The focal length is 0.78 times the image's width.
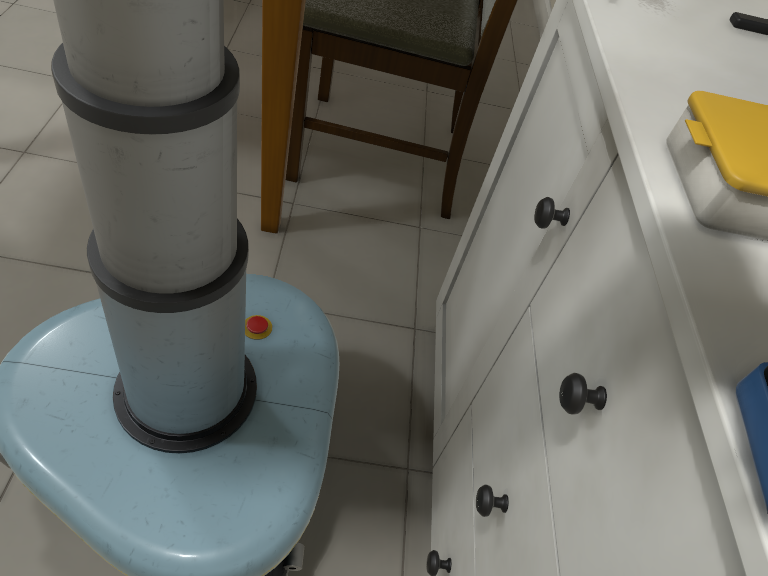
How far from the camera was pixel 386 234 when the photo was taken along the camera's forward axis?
5.033 feet

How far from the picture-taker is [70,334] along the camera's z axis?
895mm

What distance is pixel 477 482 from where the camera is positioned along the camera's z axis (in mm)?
794

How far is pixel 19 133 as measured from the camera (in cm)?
152.3

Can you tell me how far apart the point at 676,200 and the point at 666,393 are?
0.149 m

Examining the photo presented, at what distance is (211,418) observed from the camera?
808 mm

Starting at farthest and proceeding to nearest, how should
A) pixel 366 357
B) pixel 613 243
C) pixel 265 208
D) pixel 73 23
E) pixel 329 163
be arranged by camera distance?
pixel 329 163 → pixel 265 208 → pixel 366 357 → pixel 613 243 → pixel 73 23

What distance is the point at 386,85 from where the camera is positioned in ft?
6.523

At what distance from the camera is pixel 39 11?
189.0 centimetres

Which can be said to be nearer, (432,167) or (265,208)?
(265,208)

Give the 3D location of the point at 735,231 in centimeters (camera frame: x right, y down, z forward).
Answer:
(25.5, -4.1, 43.8)

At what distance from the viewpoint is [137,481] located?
0.778 m

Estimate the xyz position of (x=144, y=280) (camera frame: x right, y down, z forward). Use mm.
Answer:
(-233, -7, 587)

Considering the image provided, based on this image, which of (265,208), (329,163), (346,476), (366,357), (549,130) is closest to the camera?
(549,130)

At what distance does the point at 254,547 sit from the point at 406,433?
47.7cm

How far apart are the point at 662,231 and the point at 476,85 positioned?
0.978m

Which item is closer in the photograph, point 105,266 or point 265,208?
point 105,266

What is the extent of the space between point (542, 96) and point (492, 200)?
8.53 inches

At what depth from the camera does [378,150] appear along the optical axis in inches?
69.04

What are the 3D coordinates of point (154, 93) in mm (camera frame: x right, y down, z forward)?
(-170, -144, 447)

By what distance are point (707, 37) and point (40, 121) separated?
1546 mm

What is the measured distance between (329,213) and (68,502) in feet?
3.122

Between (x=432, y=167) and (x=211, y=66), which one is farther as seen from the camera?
(x=432, y=167)
